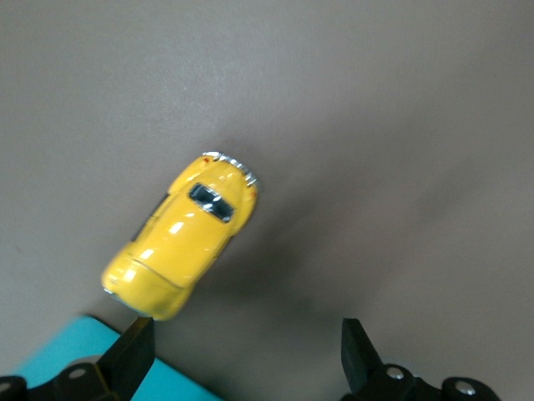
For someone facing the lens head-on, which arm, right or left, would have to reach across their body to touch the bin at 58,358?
left
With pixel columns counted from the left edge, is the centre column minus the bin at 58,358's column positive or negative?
positive
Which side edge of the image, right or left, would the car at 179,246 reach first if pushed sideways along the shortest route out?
left
